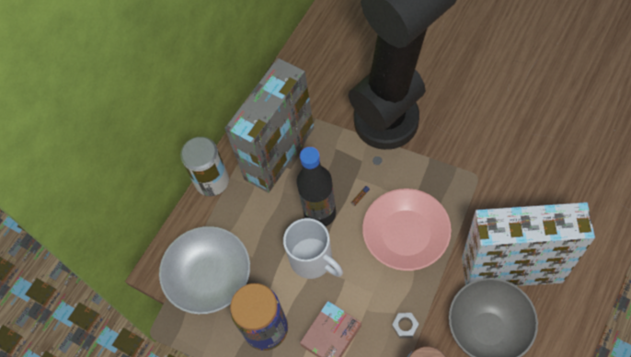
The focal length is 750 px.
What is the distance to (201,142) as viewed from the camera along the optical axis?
1.341 metres

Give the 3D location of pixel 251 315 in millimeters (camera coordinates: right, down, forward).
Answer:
(-99, 213, 1175)

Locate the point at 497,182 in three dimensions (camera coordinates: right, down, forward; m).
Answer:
(0.338, 0.008, 1.399)

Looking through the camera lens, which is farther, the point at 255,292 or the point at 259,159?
the point at 259,159

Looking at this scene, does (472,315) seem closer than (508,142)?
Yes

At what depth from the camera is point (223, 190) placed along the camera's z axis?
142.6 centimetres

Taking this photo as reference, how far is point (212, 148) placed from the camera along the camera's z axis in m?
1.334

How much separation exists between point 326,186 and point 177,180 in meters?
0.685

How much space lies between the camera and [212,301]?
1.332 meters

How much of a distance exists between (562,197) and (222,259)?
2.071 ft

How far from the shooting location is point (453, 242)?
1.353 metres

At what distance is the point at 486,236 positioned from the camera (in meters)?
1.124

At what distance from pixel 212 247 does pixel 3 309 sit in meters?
1.156

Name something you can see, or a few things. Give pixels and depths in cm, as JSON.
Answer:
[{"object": "box", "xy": [330, 334], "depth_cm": 127.0}, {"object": "bowl", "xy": [493, 321], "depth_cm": 128.4}, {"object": "can", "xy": [204, 166], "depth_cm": 132.2}, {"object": "plate", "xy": [407, 229], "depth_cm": 136.6}]

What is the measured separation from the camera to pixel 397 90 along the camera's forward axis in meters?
1.285

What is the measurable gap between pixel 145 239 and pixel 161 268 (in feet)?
1.660

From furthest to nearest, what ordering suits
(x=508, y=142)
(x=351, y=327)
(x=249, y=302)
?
1. (x=508, y=142)
2. (x=351, y=327)
3. (x=249, y=302)

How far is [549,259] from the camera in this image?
1193mm
